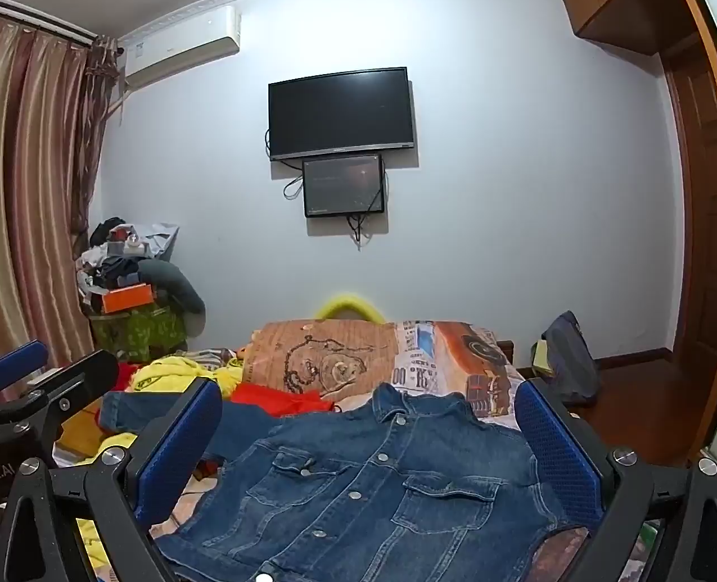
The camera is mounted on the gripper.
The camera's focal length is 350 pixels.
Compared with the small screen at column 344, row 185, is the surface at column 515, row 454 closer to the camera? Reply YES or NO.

YES

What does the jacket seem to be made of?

Blue denim

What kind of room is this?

It looks like a bedroom, with clothes spread out on a bed.

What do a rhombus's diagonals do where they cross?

They bisect each other at right angles.

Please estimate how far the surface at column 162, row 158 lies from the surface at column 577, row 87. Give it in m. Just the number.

2.51

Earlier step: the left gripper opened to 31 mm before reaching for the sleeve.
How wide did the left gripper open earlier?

31 mm

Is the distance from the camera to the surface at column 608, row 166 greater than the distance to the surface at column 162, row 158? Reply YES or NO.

NO

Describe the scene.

A blue denim jacket lies spread out on a bed between the jaws of two grippers, with yellow and red clothes heaped to the left. Two dark screens hang on the pale wall behind, and an air conditioner is mounted near the striped curtains. A grey bag sits by the wall on the right, near a wooden door.

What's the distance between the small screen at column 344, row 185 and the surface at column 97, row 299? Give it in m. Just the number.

1.43

